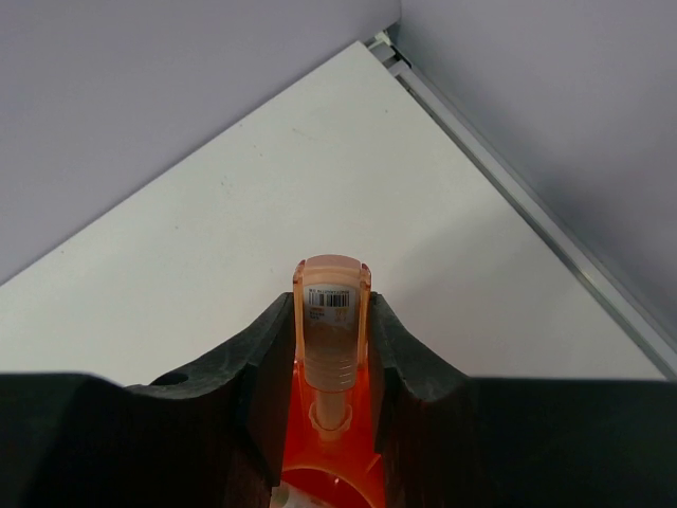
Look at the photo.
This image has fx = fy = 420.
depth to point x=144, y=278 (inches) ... 12.2
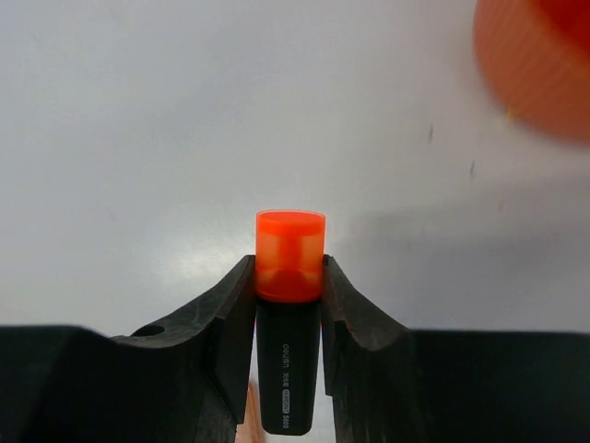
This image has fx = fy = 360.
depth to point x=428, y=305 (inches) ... 9.8
